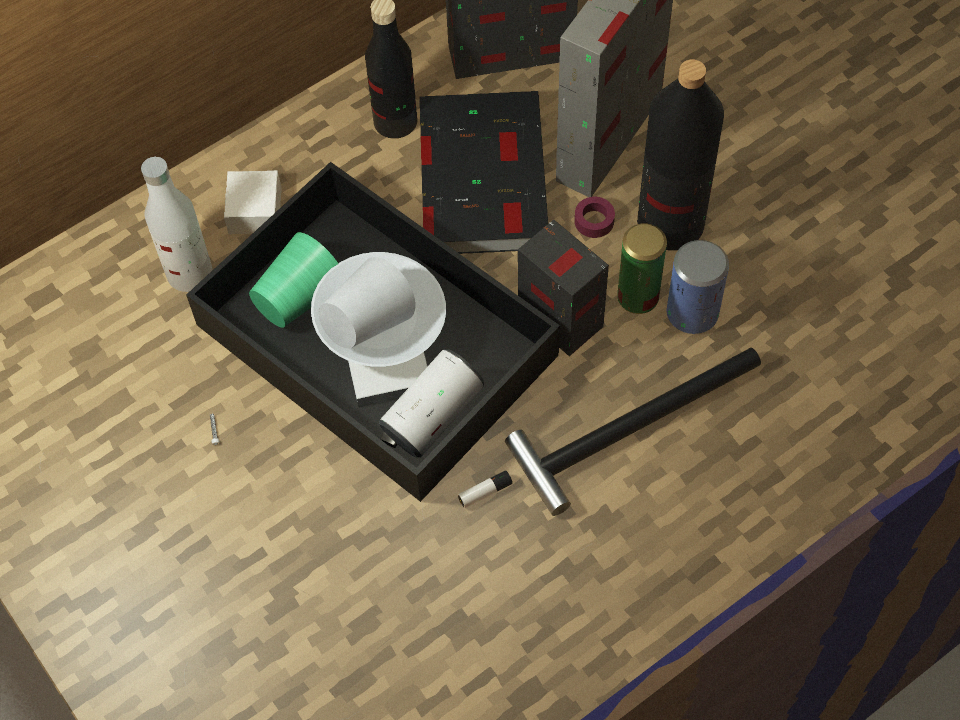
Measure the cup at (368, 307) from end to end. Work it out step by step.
Real span ~ 11.4 cm
Opposite edges: (334, 342), (402, 274)
Span in pixels = sqrt((402 - 334)**2 + (342 - 274)**2) = 96 px
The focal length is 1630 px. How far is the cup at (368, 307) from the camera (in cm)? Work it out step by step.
Depth = focal length * real span / span in pixels = 1630 * 11.4 / 96 = 193.6 cm
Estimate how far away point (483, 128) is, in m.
2.166
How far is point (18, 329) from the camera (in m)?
2.067
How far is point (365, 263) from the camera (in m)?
1.957
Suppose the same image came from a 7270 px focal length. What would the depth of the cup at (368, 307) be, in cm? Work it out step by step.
Depth = focal length * real span / span in pixels = 7270 * 11.4 / 96 = 863.3 cm
